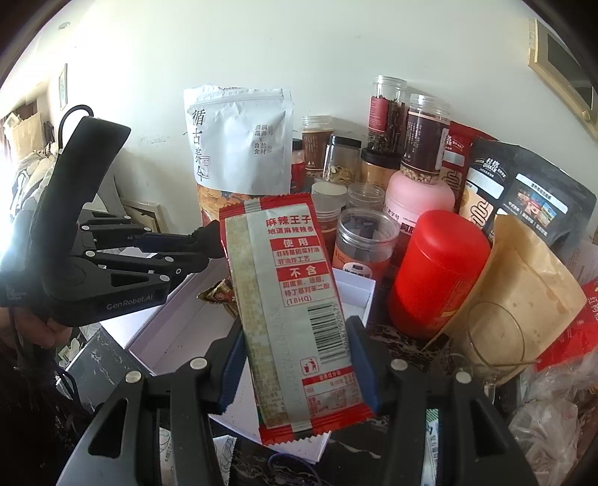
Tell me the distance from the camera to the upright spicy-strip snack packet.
roughly 0.111 m

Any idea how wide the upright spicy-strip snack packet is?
roughly 0.050 m

